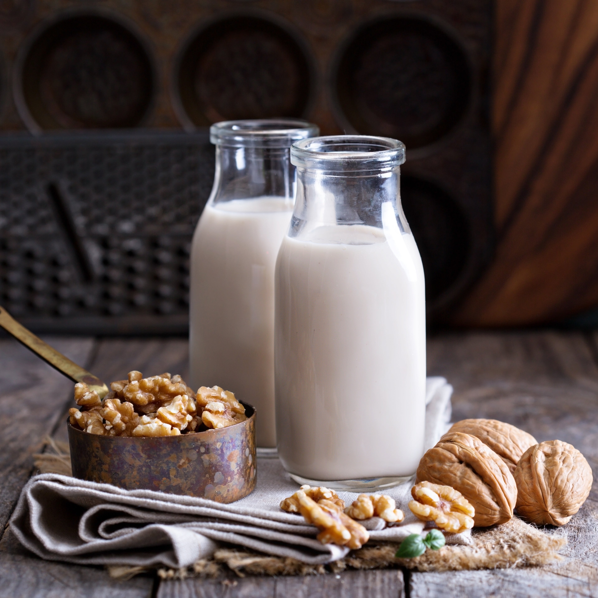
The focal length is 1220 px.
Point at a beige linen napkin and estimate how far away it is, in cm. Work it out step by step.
Position in the image: (189, 518)
Edges: (17, 536), (466, 536)
Span in the image = 466 - 17 = 449 px
Real span ≈ 17.1 cm
Depth = focal length * real span / span in the image = 1220 * 17.1 / 449 = 46.5 cm
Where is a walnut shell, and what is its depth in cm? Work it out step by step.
Position in the image: (472, 476)
Edges: (435, 446), (512, 511)
Span in the image = sqrt((512 - 435)^2 + (511 - 446)^2) = 101 px
Real span ≈ 3.9 cm
Depth = focal length * real span / span in the image = 1220 * 3.9 / 101 = 47.1 cm
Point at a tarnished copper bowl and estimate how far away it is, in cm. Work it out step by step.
Position in the image: (173, 460)
Edges: (70, 459), (255, 462)
Span in the image = sqrt((255 - 70)^2 + (462 - 459)^2) = 185 px
Real span ≈ 7.2 cm
Depth = focal length * real span / span in the image = 1220 * 7.2 / 185 = 47.5 cm
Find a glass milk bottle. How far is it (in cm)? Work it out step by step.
Position in the image: (348, 319)
Edges: (346, 135), (351, 489)
Span in the image = sqrt((351 - 346)^2 + (489 - 135)^2) = 354 px
Real span ≈ 14.3 cm
Depth = focal length * real span / span in the image = 1220 * 14.3 / 354 = 49.3 cm
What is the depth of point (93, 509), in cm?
46.6
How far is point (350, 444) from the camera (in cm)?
49.6
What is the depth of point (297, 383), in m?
0.499
